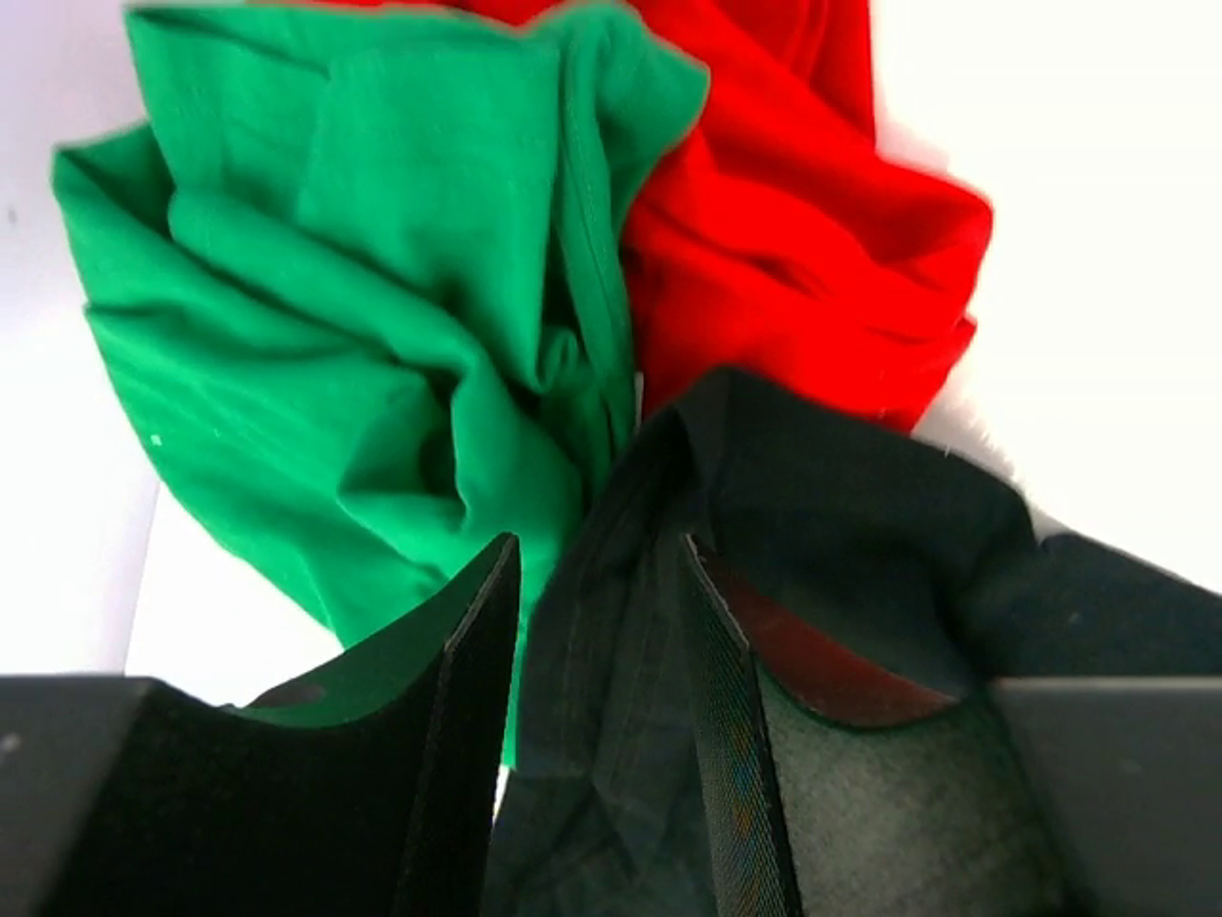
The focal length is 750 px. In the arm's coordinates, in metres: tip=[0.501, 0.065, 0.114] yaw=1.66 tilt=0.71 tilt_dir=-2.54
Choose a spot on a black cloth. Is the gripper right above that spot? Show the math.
Black cloth: at (850, 520)
Spot straight below the gripper: (657, 499)
Offset right in the picture ~ 0.043 m
Offset up in the picture ~ -0.010 m
Picture right, in the arm's axes = (cos(yaw), sin(yaw)) = (cos(1.66), sin(1.66)) = (-0.089, 0.996)
Picture up, in the arm's axes = (-sin(yaw), cos(yaw)) = (-0.996, -0.089)
Move = offset right * picture right + offset up * picture up = 0.043 * (-0.089, 0.996) + (-0.010) * (-0.996, -0.089) = (0.006, 0.044) m
New position = tip + move = (0.501, 0.065) + (0.006, 0.044) = (0.507, 0.109) m
Length of the move = sqrt(0.006**2 + 0.044**2) = 0.044 m
Lined up (within 0.02 m)? 0.044 >= 0.02, so no
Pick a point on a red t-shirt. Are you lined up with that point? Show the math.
Red t-shirt: at (791, 256)
Spot straight below the gripper: (657, 499)
Offset right in the picture ~ 0.028 m
Offset up in the picture ~ 0.058 m
Picture right, in the arm's axes = (cos(yaw), sin(yaw)) = (cos(1.66), sin(1.66)) = (-0.089, 0.996)
Picture up, in the arm's axes = (-sin(yaw), cos(yaw)) = (-0.996, -0.089)
Move = offset right * picture right + offset up * picture up = 0.028 * (-0.089, 0.996) + 0.058 * (-0.996, -0.089) = (-0.060, 0.023) m
New position = tip + move = (0.501, 0.065) + (-0.060, 0.023) = (0.441, 0.088) m
Length of the move = sqrt((-0.060)**2 + 0.023**2) = 0.064 m
Lined up (within 0.02 m)? 0.064 >= 0.02, so no
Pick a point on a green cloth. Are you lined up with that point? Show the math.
Green cloth: at (346, 249)
Spot straight below the gripper: (657, 499)
Offset right in the picture ~ -0.080 m
Offset up in the picture ~ 0.058 m
Picture right, in the arm's axes = (cos(yaw), sin(yaw)) = (cos(1.66), sin(1.66)) = (-0.089, 0.996)
Picture up, in the arm's axes = (-sin(yaw), cos(yaw)) = (-0.996, -0.089)
Move = offset right * picture right + offset up * picture up = -0.080 * (-0.089, 0.996) + 0.058 * (-0.996, -0.089) = (-0.051, -0.085) m
New position = tip + move = (0.501, 0.065) + (-0.051, -0.085) = (0.450, -0.020) m
Length of the move = sqrt((-0.051)**2 + (-0.085)**2) = 0.099 m
Lined up (within 0.02 m)? 0.099 >= 0.02, so no
